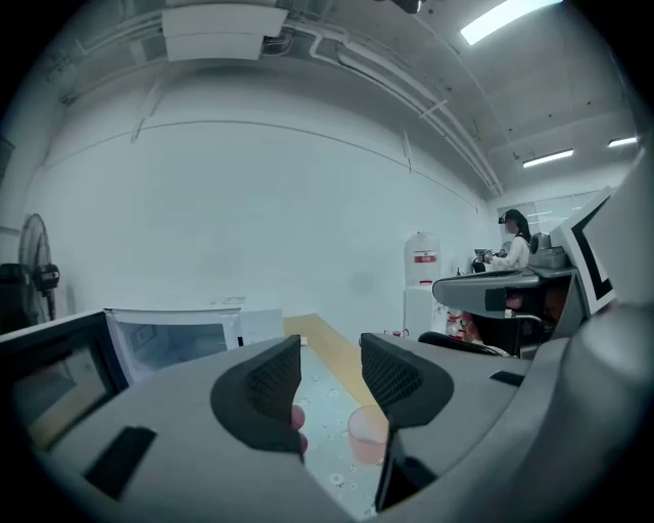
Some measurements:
[request] Is the spot at (412,276) nearer the camera than the spot at (430,329) is? Answer in JSON.
[reply] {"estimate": false}
[request] Give me the range from the camera to the spot at (379,133). Report lengths in centimeters. Answer in JSON.
[reply] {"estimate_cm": 138.5}
[request] Using depth, how far is the spot at (394,127) from the spot at (239,222) in centimeters? Answer in JSON.
[reply] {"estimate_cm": 215.4}
[request] What's the camera depth reading for the spot at (294,169) in centimeters? Answer in JSON.
[reply] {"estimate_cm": 97.9}
[request] Need to know if the spot at (206,208) is further from the camera than the spot at (394,127). Answer in JSON.
[reply] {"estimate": false}
[request] distance from camera to the spot at (239,222) in centimeters? Answer in JSON.
[reply] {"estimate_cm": 82.9}
[request] Estimate the distance that separates the spot at (412,276) and the spot at (379,133). Report lengths in centimeters. Answer in JSON.
[reply] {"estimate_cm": 157.9}
